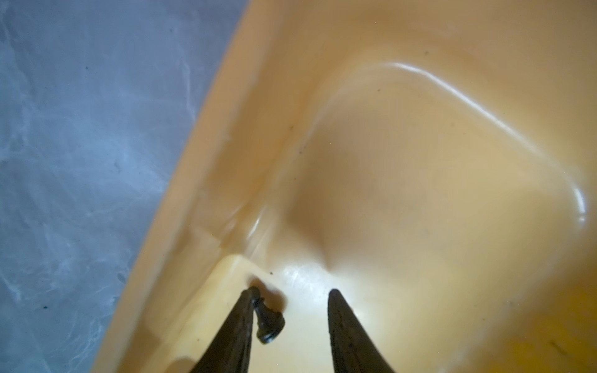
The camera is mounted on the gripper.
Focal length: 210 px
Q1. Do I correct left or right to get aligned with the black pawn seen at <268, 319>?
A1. Left.

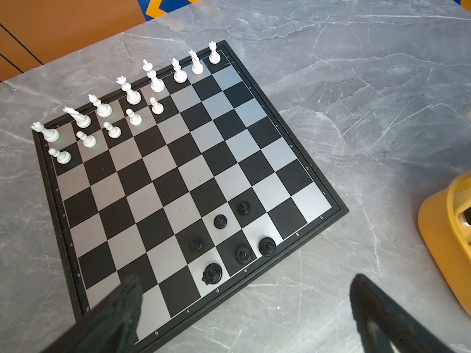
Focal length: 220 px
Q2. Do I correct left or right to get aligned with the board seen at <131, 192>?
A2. Left.

